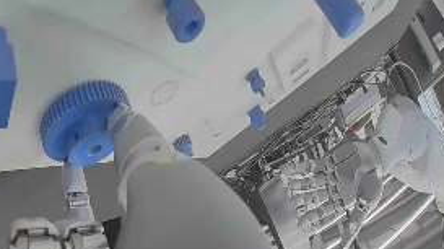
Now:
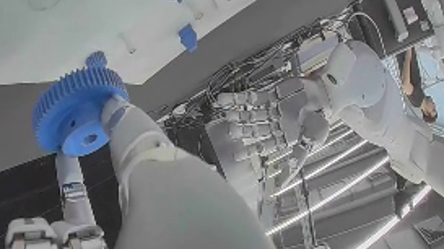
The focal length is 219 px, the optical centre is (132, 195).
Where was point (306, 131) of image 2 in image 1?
[363, 193]
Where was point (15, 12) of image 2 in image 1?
[137, 105]
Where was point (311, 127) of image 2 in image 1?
[367, 189]
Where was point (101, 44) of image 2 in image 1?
[190, 129]
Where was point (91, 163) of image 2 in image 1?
hidden
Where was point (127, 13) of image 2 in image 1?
[216, 104]
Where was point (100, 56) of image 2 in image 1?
[188, 139]
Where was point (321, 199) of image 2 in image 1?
out of view
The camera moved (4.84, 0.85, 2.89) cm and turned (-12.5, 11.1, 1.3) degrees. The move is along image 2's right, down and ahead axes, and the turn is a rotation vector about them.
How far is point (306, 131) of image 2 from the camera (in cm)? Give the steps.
Same point in image 1: (363, 193)
Lens distortion: too large to triangulate
Depth by eye ~ 25.9 cm
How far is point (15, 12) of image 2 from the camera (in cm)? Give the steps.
Same point in image 1: (137, 105)
Lens distortion: too large to triangulate
Depth by eye ~ 11.0 cm
